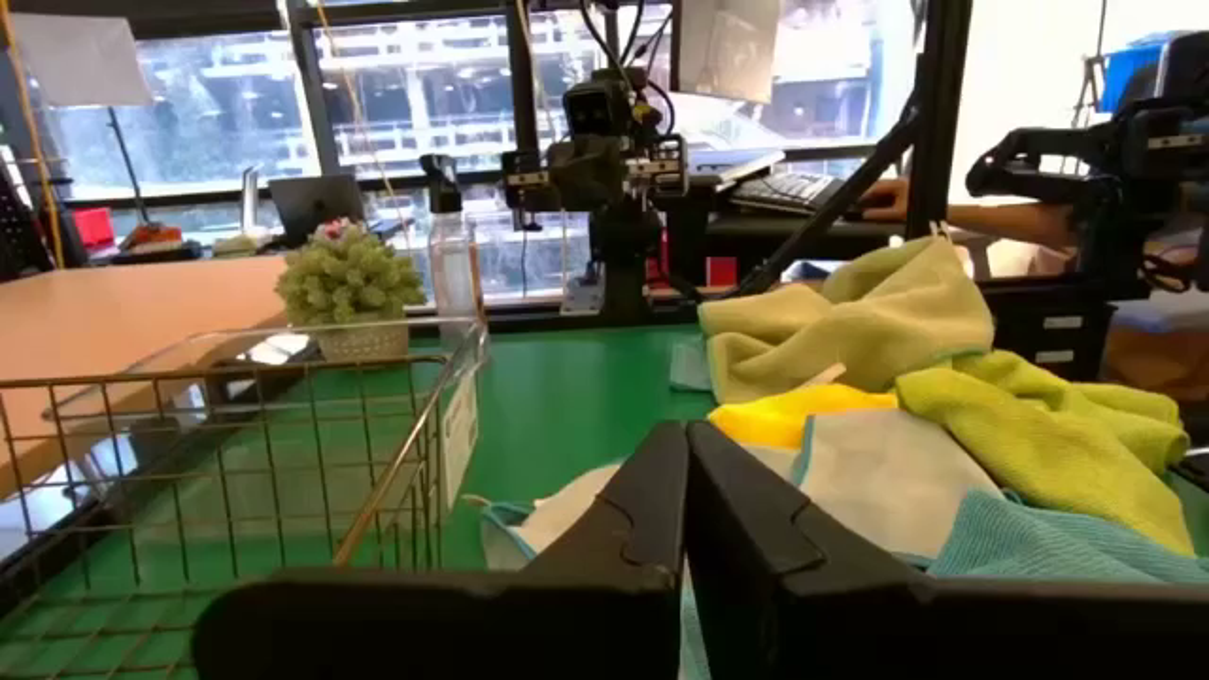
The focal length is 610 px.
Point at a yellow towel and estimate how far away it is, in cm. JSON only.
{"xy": [1077, 444], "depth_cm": 30.9}
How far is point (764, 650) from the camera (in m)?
0.06
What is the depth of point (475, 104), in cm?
323.9
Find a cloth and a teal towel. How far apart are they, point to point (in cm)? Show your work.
Cloth: pixel (896, 314), depth ≈ 47.8 cm
Teal towel: pixel (1013, 541), depth ≈ 21.0 cm
Offset across the image ≈ 12.6 cm
Depth offset = 47.8 - 21.0 = 26.8 cm
Total distance = √(offset across the image² + depth offset²) = √(12.6² + 26.8²) = 29.6 cm
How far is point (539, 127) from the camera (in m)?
1.22
